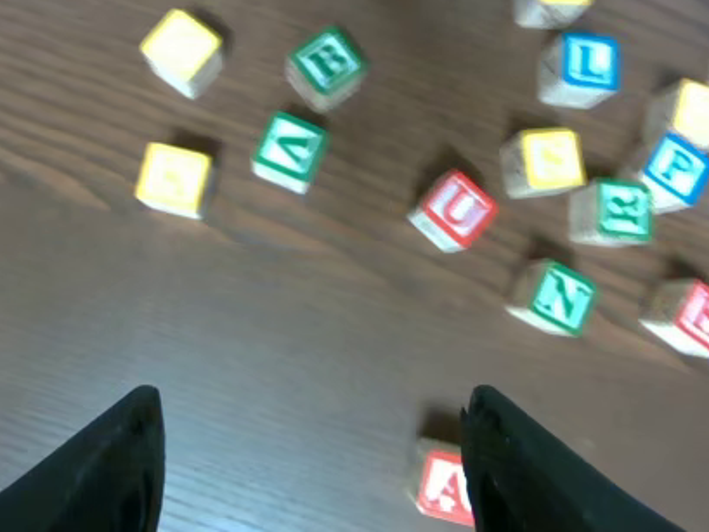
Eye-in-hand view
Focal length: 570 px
**80mm of clearance, enough for the cube seen at (453, 214)?**
Yes.

**Give me the direct distance from the blue-lettered block seen at (579, 63) to the cube seen at (453, 214).**
Roughly 112mm.

**Depth to the cube seen at (453, 214), please.**
Its depth is about 291mm.

